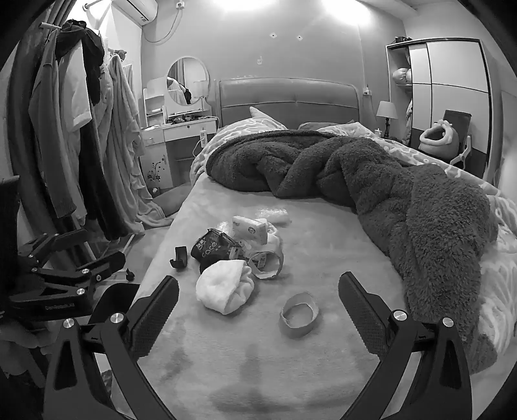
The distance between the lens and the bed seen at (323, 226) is 39.0 cm.
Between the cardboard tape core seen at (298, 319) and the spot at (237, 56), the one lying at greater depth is the spot at (237, 56).
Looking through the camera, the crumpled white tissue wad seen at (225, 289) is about 21.5 cm away.
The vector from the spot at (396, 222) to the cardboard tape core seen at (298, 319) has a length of 22.2 cm.
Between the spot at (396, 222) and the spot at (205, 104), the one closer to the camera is the spot at (396, 222).
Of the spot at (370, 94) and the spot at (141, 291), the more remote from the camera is the spot at (370, 94).
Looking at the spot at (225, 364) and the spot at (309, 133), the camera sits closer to the spot at (225, 364).
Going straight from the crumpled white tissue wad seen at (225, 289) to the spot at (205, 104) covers 192.0 cm.
